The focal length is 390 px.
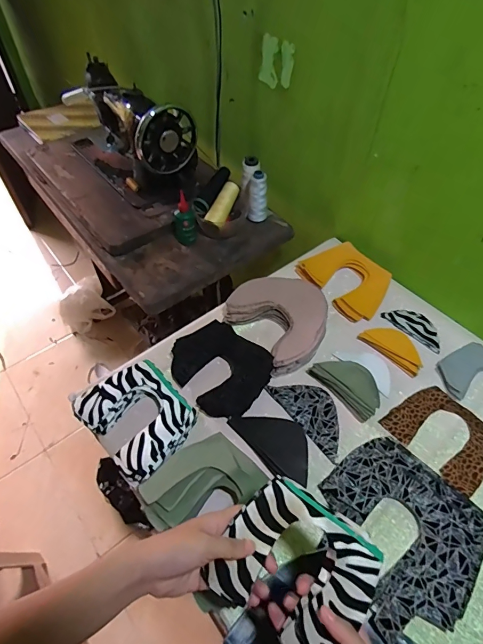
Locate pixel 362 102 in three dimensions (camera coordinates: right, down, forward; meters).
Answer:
(0.202, -0.367, 0.652)

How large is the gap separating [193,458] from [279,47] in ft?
2.398

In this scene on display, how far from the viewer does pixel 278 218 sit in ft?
2.967

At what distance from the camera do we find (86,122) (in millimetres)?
1119

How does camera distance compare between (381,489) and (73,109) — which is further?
(73,109)

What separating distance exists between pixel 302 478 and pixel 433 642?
0.724 ft

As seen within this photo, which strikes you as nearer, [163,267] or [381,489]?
[381,489]

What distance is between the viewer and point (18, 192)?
174.7 centimetres

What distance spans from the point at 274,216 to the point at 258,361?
40.2cm

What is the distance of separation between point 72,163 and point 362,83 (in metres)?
0.708

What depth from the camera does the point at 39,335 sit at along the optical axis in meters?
1.555

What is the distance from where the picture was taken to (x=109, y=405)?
23.01 inches

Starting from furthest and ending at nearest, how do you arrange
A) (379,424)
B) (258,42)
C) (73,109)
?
(73,109)
(258,42)
(379,424)

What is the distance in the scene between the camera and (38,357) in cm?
151.6

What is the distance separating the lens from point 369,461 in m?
0.549

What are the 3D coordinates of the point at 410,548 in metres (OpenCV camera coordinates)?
(0.212, 0.285, 0.492)

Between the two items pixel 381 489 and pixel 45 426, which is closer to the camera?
pixel 381 489

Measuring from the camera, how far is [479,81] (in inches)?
19.81

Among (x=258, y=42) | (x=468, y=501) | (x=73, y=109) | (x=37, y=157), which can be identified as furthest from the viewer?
(x=73, y=109)

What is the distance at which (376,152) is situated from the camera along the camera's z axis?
675 mm

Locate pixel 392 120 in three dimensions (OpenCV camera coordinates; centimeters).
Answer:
(24.2, -32.3, 62.6)

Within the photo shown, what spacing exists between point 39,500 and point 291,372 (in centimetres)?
104.4

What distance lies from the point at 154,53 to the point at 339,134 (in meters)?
0.592
